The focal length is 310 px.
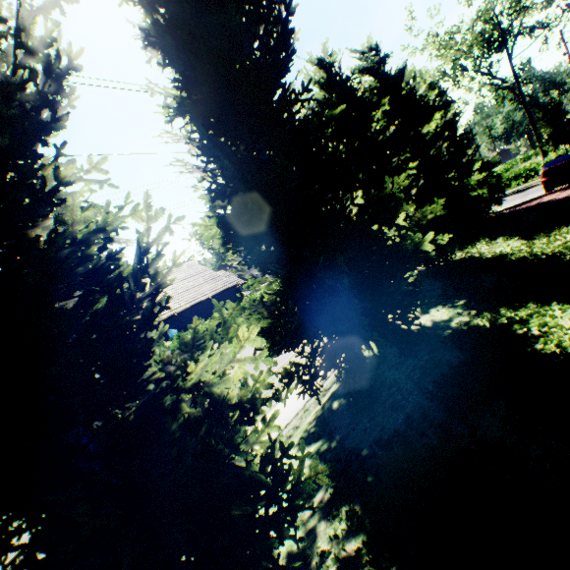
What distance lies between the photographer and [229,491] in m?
3.64

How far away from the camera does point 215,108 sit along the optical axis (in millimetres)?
6447

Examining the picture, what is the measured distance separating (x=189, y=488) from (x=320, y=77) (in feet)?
40.0

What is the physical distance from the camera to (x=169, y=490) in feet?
8.67

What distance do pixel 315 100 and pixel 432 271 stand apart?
25.5 feet

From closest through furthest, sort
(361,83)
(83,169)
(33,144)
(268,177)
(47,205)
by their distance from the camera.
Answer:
(33,144) → (47,205) → (83,169) → (268,177) → (361,83)

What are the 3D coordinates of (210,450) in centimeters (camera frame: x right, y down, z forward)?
(-65, 146, 282)

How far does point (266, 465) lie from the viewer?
393 centimetres

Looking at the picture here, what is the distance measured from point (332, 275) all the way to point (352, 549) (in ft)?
13.5

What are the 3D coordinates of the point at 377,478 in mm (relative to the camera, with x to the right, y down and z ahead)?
(1335, 2762, 4548)

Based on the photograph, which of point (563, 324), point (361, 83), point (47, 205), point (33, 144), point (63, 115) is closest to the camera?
point (33, 144)

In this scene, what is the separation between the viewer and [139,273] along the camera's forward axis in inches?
136

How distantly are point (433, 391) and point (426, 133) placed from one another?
1452cm

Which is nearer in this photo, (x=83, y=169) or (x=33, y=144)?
(x=33, y=144)

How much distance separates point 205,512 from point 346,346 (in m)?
4.72

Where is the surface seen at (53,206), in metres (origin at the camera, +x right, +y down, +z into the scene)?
(-2.57, -0.87, 3.52)

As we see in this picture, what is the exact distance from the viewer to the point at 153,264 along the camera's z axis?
3863 millimetres

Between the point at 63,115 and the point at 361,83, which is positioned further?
the point at 361,83

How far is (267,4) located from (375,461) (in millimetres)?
9079

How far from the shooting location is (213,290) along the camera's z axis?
30.0 m

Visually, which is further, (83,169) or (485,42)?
(485,42)

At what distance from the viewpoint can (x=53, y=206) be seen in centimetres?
352

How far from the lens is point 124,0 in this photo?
676 cm
